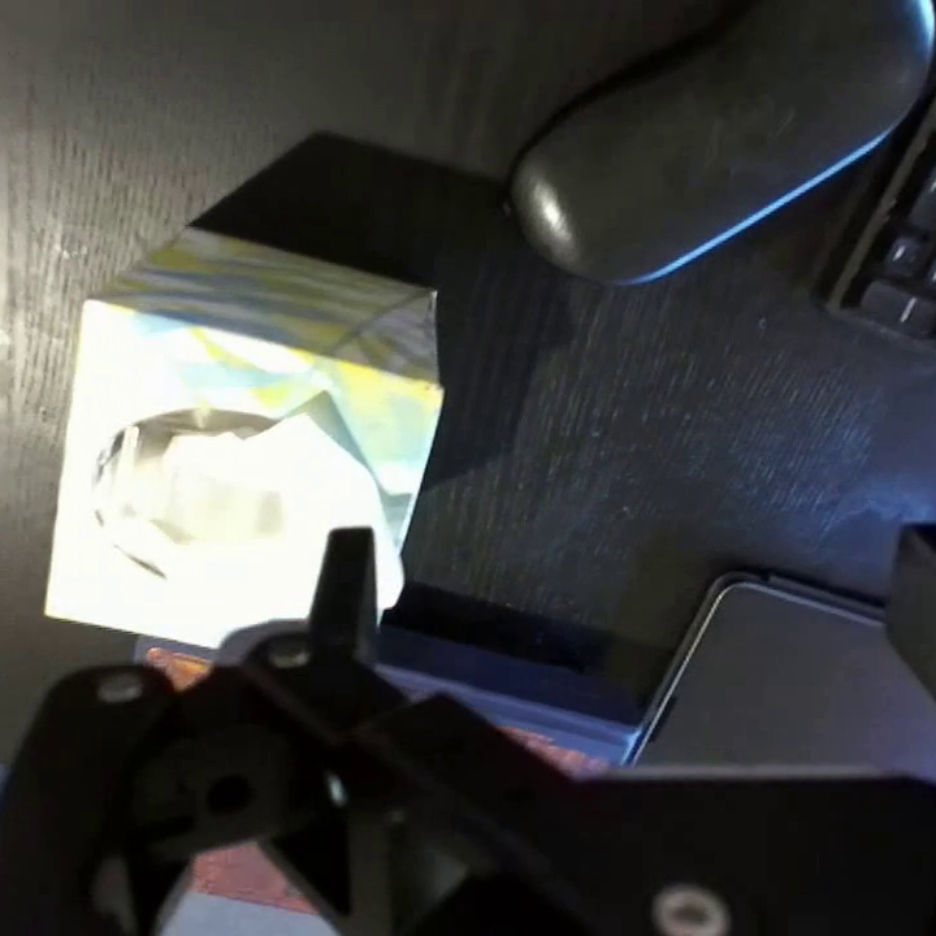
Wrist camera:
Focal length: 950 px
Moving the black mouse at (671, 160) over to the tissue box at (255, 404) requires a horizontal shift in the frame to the left.
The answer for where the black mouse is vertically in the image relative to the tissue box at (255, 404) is up.
